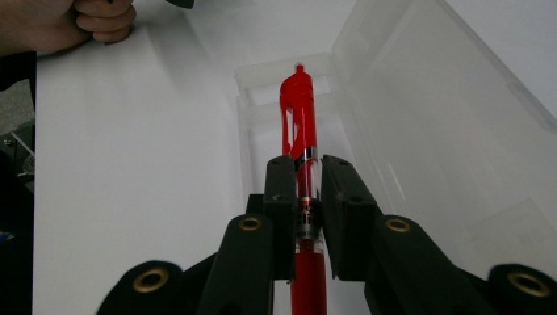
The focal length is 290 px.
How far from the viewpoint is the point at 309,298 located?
8.0 cm

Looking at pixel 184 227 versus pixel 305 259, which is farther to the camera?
pixel 184 227

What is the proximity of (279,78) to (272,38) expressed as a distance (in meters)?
0.056

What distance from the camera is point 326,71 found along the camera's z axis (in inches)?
9.00

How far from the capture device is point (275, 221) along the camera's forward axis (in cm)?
7.2

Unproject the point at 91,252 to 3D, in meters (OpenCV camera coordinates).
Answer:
(-0.109, 0.056, 0.165)

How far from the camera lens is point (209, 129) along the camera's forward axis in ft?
0.684

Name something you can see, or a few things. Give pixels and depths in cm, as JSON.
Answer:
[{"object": "red pen", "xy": [298, 124], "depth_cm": 11.2}, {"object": "tray", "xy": [263, 118], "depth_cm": 20.8}]

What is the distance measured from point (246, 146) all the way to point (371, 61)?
97 mm

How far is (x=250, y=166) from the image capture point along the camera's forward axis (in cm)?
18.7

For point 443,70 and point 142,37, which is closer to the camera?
point 443,70

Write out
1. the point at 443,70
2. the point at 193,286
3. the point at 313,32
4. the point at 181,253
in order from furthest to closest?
the point at 313,32
the point at 181,253
the point at 443,70
the point at 193,286

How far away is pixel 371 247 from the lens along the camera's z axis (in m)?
0.072

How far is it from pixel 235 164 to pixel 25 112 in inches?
64.98

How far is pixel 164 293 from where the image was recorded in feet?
0.174

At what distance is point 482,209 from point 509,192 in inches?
0.47

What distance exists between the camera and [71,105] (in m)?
0.240

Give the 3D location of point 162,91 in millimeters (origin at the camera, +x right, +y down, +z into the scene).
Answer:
(-97, -55, 238)
